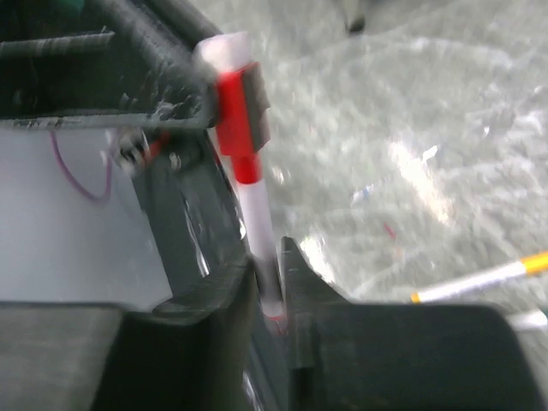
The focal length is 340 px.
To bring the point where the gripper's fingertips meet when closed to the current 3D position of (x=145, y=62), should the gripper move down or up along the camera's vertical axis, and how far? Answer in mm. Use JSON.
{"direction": "up", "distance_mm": 56}

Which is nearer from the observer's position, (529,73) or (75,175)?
(529,73)

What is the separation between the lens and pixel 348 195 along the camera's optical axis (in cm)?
35.9

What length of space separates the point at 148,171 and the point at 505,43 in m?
0.453

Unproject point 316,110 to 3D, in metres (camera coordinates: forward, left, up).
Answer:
(0.401, -0.042, 0.111)

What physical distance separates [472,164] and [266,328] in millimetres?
262

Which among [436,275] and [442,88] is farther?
[442,88]

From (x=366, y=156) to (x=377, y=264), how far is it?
0.115 m

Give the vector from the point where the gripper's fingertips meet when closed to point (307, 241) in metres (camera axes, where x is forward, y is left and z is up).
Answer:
(0.214, -0.034, -0.022)

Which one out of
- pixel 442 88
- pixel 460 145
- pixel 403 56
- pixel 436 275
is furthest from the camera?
pixel 403 56

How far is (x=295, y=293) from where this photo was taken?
85 millimetres

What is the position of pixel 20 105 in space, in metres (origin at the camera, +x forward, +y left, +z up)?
(0.110, 0.086, 0.033)

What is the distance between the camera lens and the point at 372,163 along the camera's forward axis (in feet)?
1.175

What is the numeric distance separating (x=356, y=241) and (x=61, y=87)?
0.289m

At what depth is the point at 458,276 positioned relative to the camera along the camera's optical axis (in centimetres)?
30.0

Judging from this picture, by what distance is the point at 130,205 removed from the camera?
0.474 metres

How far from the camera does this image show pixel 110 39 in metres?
0.091

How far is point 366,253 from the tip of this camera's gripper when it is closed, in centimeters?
21.0

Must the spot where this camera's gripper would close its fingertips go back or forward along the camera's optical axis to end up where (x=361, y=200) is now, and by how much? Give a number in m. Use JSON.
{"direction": "forward", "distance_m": 0.203}

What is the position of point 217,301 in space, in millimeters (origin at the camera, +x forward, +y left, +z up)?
(79, 15, -23)

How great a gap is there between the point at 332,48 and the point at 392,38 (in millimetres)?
71

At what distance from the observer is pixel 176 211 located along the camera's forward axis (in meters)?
0.438

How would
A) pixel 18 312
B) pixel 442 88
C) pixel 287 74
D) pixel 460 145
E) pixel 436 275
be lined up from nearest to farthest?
1. pixel 18 312
2. pixel 436 275
3. pixel 460 145
4. pixel 442 88
5. pixel 287 74

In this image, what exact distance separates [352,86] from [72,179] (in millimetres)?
457

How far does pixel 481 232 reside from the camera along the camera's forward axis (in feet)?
0.990

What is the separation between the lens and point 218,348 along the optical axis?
0.063 m

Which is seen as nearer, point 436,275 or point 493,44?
point 436,275
